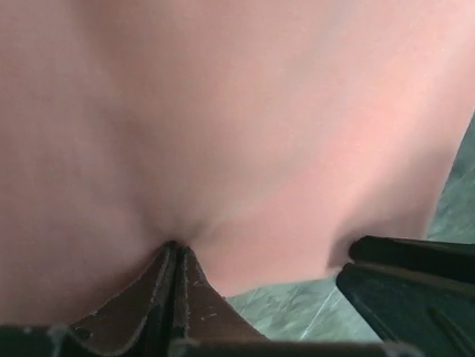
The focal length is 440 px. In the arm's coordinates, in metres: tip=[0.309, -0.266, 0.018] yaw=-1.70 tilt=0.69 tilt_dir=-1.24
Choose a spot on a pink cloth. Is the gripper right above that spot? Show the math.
Pink cloth: pixel (258, 101)
Spot straight below the gripper: (175, 254)
Offset right in the picture ≈ 0.033 m
Offset up in the picture ≈ 0.049 m
Picture right, in the arm's axes = (cos(yaw), sin(yaw)) = (cos(-1.70), sin(-1.70)) = (-0.129, -0.992)
Picture up, in the arm's axes = (-sin(yaw), cos(yaw)) = (0.992, -0.129)
Move = offset right × picture right + offset up × picture up = 0.033 × (-0.129, -0.992) + 0.049 × (0.992, -0.129) = (0.044, -0.039) m
New position = tip + move = (0.309, -0.266) + (0.044, -0.039) = (0.353, -0.305) m
Length of the move = √(0.044² + (-0.039)²) = 0.059 m
Lined up (within 0.02 m)? 0.059 ≥ 0.02, so no
